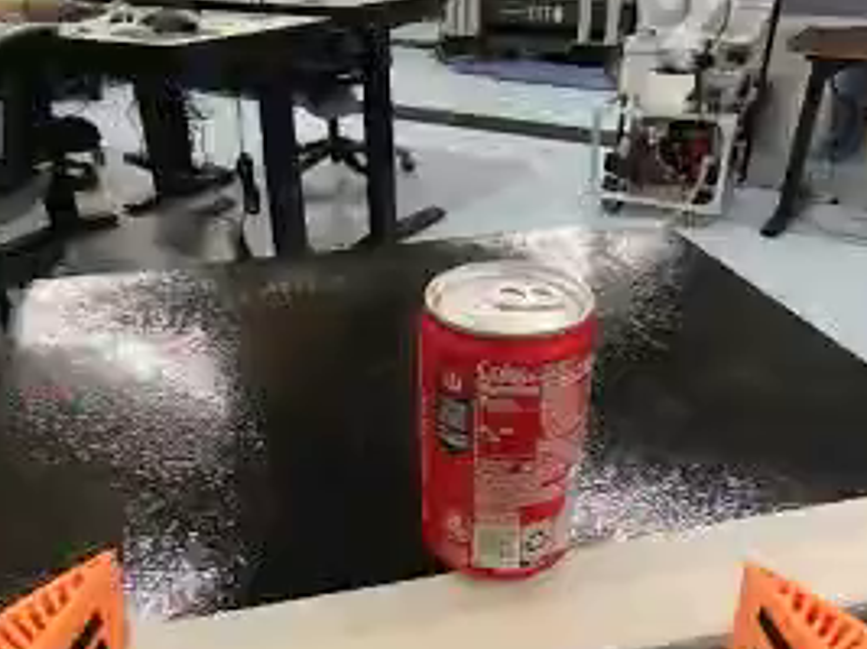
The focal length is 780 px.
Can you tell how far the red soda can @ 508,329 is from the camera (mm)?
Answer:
Around 229 mm.
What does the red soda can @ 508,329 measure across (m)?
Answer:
About 0.054 m, judging by the image.
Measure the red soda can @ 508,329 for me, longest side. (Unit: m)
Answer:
About 0.110 m, I think.
